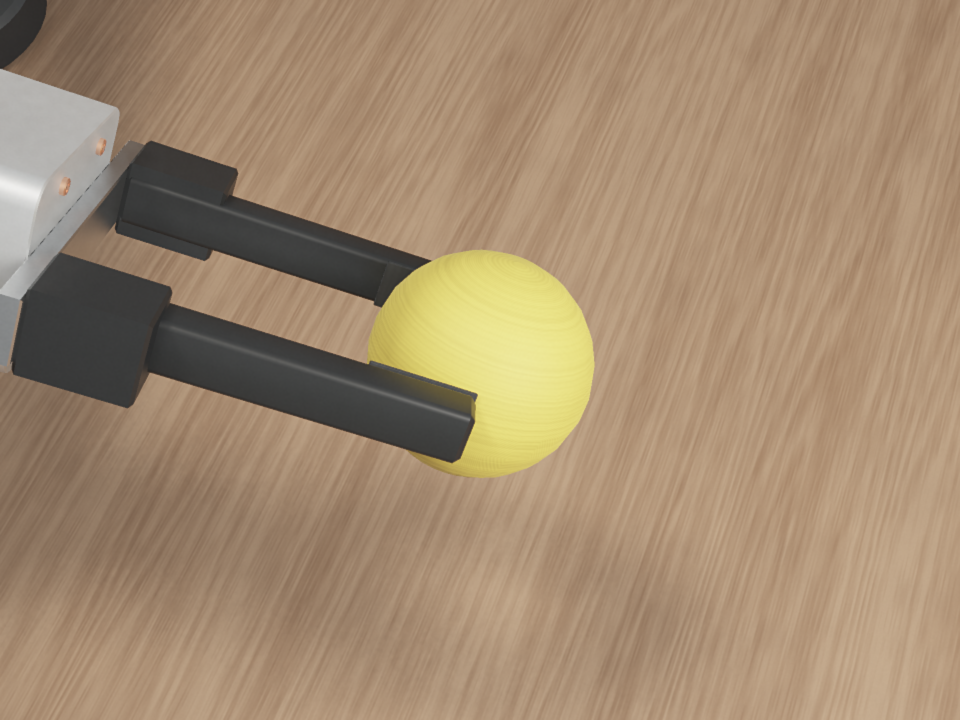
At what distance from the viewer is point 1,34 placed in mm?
776

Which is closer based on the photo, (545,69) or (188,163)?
(188,163)

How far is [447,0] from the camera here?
82.3 centimetres

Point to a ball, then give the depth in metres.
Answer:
(492, 353), 0.330 metres

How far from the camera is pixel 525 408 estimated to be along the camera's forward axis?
0.335 meters

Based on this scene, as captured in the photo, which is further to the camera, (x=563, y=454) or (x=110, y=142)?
(x=563, y=454)

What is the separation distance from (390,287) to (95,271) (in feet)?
0.347

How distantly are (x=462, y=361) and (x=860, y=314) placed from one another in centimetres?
43.0

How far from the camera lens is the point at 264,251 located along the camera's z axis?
0.384 m

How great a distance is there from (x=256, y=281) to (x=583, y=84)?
24.5 centimetres

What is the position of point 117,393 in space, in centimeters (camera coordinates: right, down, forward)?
(-8.8, 0.8, 30.1)

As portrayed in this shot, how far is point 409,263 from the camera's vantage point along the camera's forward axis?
0.389 meters

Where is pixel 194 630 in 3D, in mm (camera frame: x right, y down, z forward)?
(-142, 134, 614)

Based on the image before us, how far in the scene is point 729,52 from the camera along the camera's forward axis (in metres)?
0.797

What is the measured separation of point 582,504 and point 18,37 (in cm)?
47.1

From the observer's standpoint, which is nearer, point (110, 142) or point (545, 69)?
point (110, 142)

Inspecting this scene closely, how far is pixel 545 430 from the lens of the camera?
342 millimetres

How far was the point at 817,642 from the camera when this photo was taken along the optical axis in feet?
1.991
